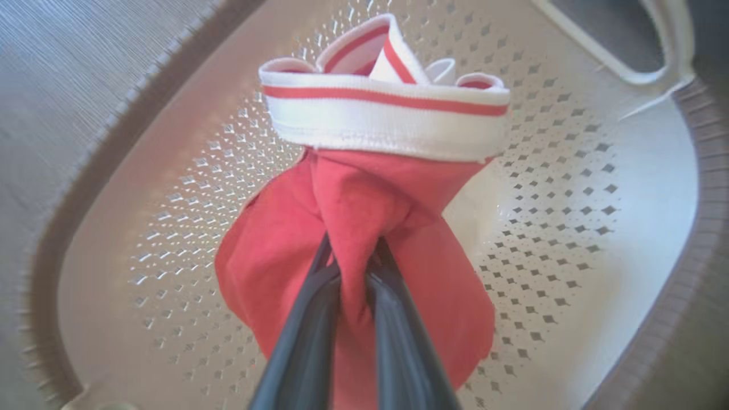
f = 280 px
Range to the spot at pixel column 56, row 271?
Close to 240 millimeters.
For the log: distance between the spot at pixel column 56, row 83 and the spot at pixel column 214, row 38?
~164 millimeters
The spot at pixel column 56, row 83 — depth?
The camera is 258 millimeters from the spot at pixel column 56, row 83.
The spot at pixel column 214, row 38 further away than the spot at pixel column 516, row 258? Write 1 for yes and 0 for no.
1
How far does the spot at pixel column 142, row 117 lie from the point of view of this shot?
About 259 millimeters.
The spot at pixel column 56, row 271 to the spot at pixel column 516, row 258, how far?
Roughly 398 millimeters in a straight line.
